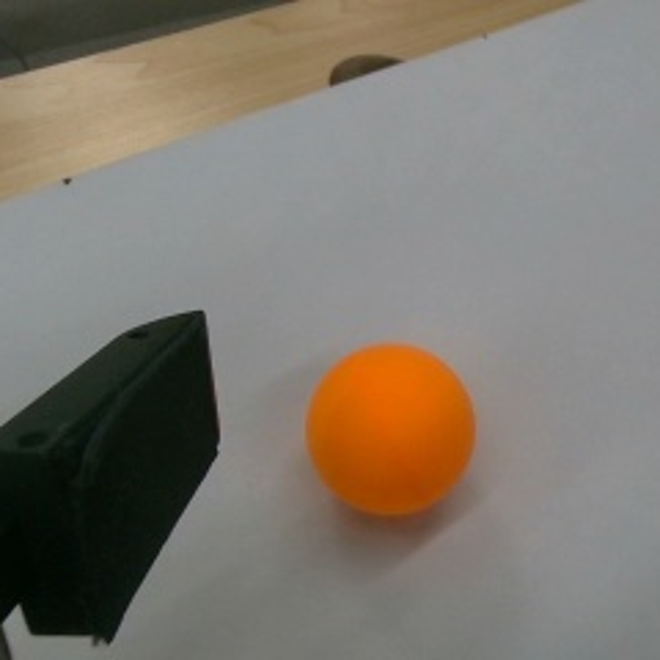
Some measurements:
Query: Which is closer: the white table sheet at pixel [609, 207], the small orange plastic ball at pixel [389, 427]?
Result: small orange plastic ball
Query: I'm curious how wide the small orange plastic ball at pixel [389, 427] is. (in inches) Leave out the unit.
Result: 1.5
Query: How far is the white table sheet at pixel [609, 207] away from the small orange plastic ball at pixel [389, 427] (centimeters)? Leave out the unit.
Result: 14.5
